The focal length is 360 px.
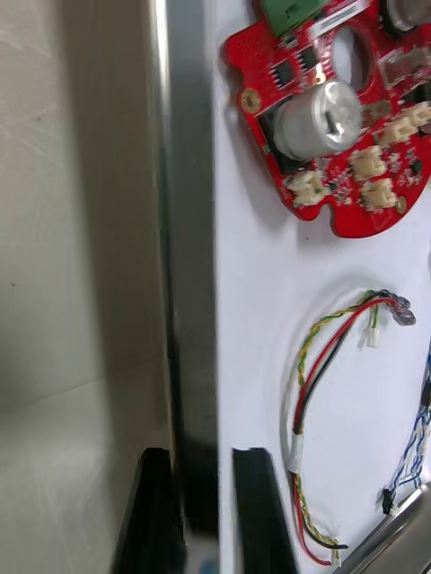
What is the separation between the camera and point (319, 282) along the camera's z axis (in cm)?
13.5

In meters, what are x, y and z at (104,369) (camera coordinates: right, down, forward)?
(-0.029, 0.023, 0.100)

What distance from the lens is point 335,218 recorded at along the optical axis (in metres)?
0.101

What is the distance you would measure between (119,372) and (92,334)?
15mm

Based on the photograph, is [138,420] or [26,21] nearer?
[26,21]

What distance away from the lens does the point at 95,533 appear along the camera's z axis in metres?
0.111

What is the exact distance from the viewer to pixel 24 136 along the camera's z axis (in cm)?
7.5

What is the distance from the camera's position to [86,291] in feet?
0.300

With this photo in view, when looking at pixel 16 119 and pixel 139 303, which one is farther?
pixel 139 303

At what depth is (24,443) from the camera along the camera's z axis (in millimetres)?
90

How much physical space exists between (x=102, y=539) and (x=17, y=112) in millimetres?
126

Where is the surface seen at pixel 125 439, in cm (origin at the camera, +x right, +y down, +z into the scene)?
(-2.6, 4.7, 11.0)

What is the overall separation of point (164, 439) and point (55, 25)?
0.381ft

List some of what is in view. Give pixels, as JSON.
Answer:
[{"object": "board", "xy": [332, 117]}]

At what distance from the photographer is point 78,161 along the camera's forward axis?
0.269 feet

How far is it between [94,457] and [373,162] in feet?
0.383

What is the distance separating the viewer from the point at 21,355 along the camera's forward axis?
0.085m
